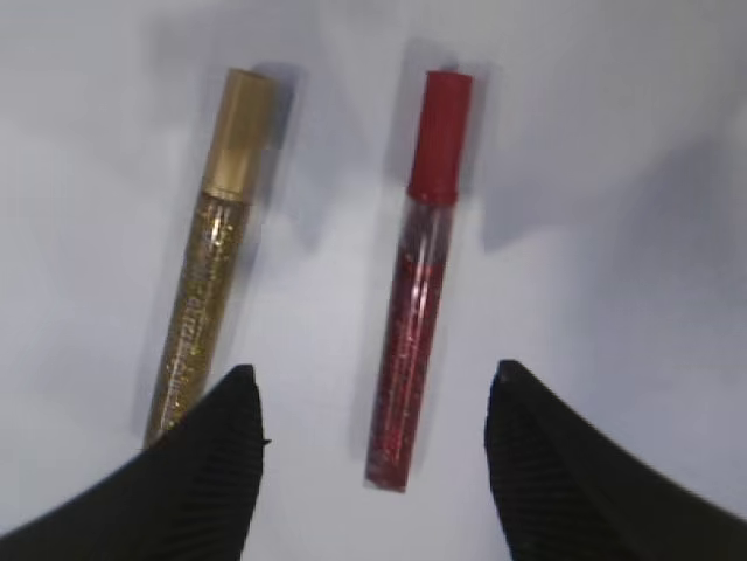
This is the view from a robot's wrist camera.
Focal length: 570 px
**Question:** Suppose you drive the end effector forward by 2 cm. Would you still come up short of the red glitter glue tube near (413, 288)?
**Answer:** yes

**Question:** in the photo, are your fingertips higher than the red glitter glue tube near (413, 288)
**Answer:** No.

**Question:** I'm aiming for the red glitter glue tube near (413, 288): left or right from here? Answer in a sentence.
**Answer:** With the gripper as reference, the red glitter glue tube near (413, 288) sits to the right.

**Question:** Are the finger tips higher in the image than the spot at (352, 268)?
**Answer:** No.

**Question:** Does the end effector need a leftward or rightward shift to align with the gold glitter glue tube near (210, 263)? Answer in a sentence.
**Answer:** The side of the gripper that the gold glitter glue tube near (210, 263) is on is the left.

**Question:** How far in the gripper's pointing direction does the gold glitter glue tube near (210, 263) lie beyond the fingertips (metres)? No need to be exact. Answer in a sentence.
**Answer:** To be level with the gold glitter glue tube near (210, 263), the gripper must still advance 0.05 m.

